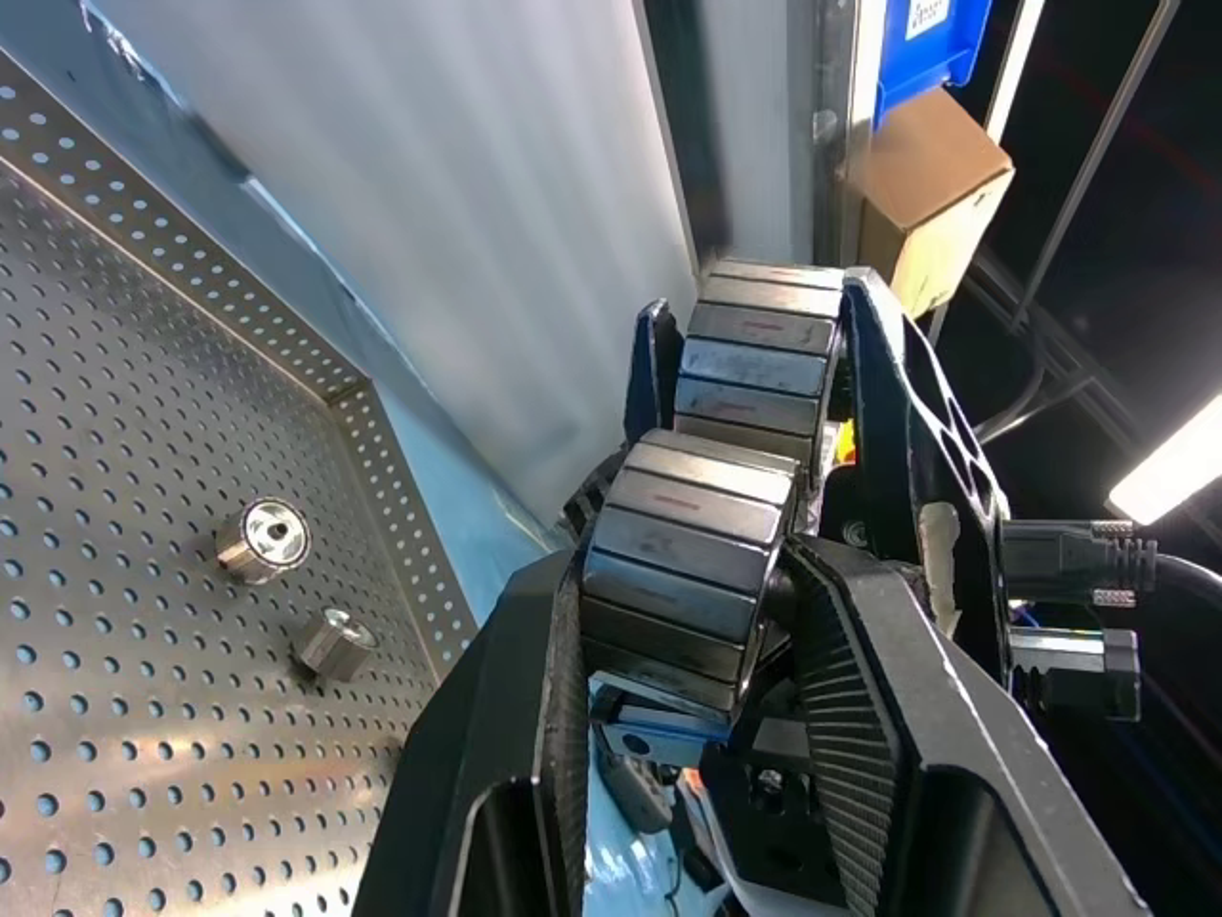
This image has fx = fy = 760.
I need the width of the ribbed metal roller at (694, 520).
About 2.2 centimeters.
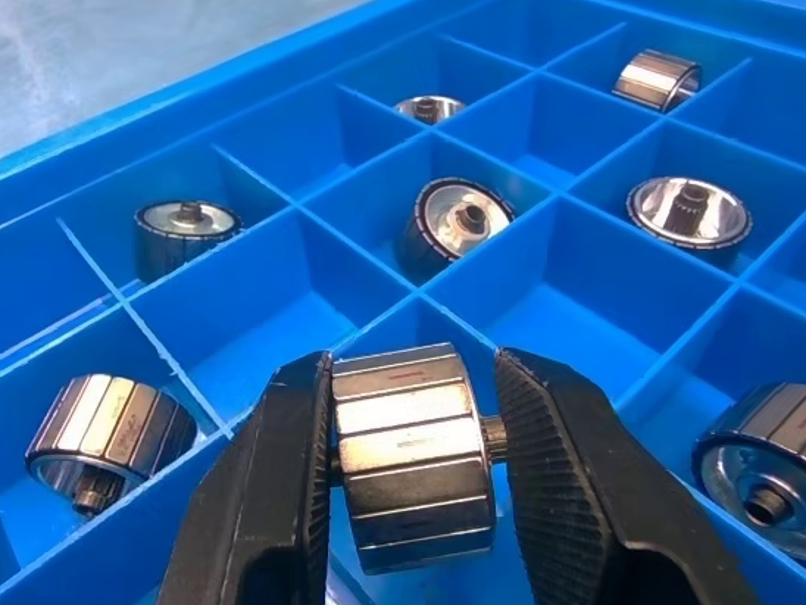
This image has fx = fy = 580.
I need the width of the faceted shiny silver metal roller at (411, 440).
About 2.2 centimeters.
